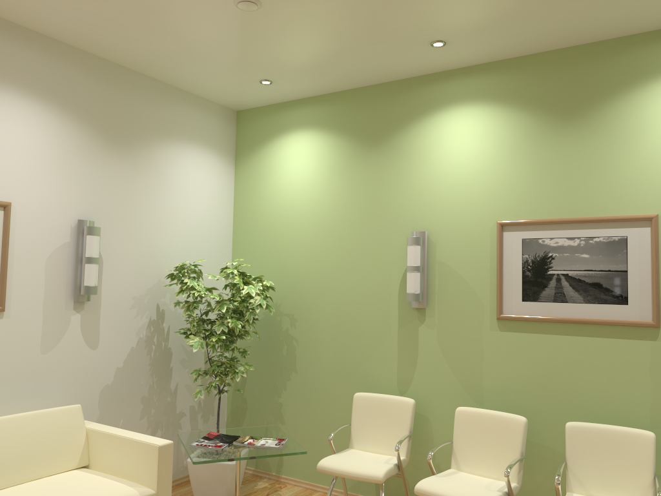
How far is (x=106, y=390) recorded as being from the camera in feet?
14.0

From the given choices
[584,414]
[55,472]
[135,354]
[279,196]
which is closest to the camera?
[55,472]

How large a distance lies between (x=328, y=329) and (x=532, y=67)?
8.32ft

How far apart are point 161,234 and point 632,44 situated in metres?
3.70

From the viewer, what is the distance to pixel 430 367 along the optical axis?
4.27 metres

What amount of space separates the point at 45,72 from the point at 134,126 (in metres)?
0.77

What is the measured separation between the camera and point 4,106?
144 inches

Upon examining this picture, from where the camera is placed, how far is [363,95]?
4756mm

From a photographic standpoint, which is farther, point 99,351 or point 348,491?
point 348,491

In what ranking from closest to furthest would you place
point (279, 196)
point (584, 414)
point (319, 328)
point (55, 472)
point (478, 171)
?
point (55, 472) → point (584, 414) → point (478, 171) → point (319, 328) → point (279, 196)

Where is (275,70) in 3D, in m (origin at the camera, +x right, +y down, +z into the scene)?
(-0.43, -1.38, 4.44)

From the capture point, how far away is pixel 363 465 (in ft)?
12.5

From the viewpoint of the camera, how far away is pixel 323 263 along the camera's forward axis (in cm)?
486

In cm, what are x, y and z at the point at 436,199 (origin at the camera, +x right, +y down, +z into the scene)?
(80, -37, 435)

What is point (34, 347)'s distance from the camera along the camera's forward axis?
150 inches

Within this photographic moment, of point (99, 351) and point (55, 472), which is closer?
point (55, 472)

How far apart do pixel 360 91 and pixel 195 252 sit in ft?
6.51

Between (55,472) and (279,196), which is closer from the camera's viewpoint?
(55,472)

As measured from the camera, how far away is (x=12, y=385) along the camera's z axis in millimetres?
3673

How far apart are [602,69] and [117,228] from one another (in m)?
3.61

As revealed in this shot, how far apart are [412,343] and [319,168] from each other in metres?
1.69

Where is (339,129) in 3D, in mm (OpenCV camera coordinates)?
(74, -1006, 4861)

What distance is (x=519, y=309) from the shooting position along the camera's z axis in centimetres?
395
